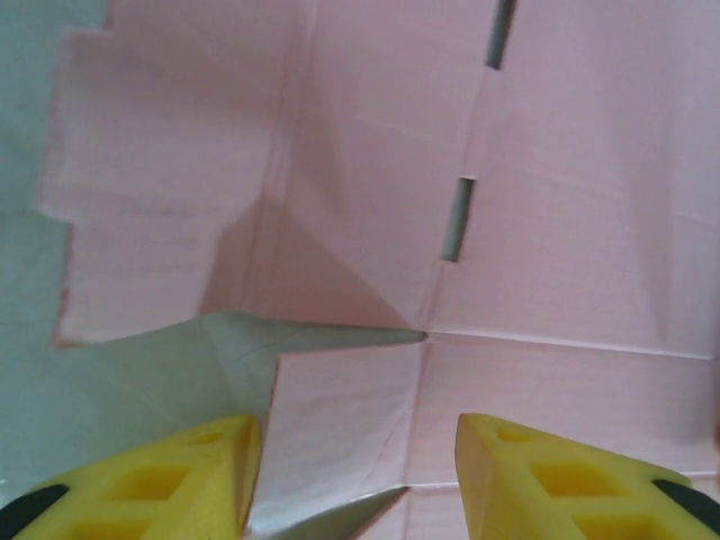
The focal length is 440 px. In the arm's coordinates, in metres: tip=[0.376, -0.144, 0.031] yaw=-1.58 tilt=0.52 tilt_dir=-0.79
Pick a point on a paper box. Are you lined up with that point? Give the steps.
Paper box: at (266, 156)
Spot straight below the gripper: (345, 425)
Offset right in the image ≈ -0.017 m
Offset up in the image ≈ 0.059 m
Image right, in the arm's axes = (cos(yaw), sin(yaw)) = (cos(-1.58), sin(-1.58)) = (-0.009, -1.000)
Image up, in the arm's axes = (-sin(yaw), cos(yaw)) = (1.000, -0.009)
Move = offset right · image right + offset up · image up = -0.017 · (-0.009, -1.000) + 0.059 · (1.000, -0.009) = (0.059, 0.016) m
New position = tip + move = (0.376, -0.144) + (0.059, 0.016) = (0.435, -0.128) m
Distance to move = √(0.059² + 0.016²) = 0.061 m
Lined up (within 0.02 m)? 0.061 ≥ 0.02, so no
